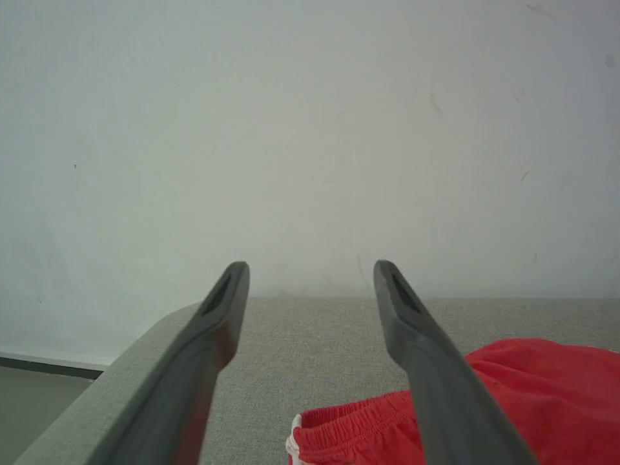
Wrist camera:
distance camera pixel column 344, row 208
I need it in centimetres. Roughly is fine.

Pixel column 344, row 208 sits about 51 centimetres away.

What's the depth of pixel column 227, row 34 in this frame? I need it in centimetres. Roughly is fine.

Around 43 centimetres.

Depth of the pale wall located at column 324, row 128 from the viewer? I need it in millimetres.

The depth is 460 millimetres.

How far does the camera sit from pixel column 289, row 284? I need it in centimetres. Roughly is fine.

Depth: 61 centimetres.

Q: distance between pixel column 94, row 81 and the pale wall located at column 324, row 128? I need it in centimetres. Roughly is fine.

I get 39 centimetres.

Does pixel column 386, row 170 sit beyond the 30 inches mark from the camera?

no

